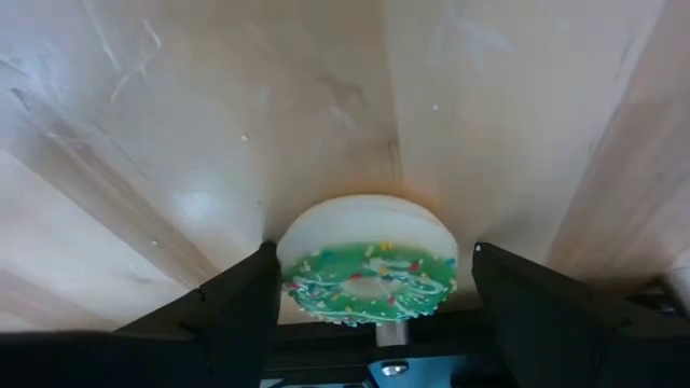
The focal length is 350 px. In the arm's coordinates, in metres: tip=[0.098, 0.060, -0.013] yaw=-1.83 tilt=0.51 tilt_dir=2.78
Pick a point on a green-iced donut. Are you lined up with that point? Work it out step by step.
Green-iced donut: at (368, 281)
Going straight down, the gripper lands at: (379, 255)
Gap right in the image ≈ -0.004 m
Gap up in the image ≈ 0.009 m (measured in the arm's xy plane; from this camera angle, the point appears below the landing spot)
Image right, in the arm's axes = (cos(yaw), sin(yaw)) = (cos(-1.83), sin(-1.83)) = (-0.256, -0.967)
Image up, in the arm's axes = (-sin(yaw), cos(yaw)) = (0.967, -0.256)
Move = gap right × image right + gap up × image up = -0.004 × (-0.256, -0.967) + 0.009 × (0.967, -0.256) = (0.010, 0.002) m
New position = tip + move = (0.098, 0.060) + (0.010, 0.002) = (0.108, 0.062) m
Distance to move = √(0.010² + 0.002²) = 0.010 m
Lined up (within 0.02 m)? 0.010 < 0.02, so yes
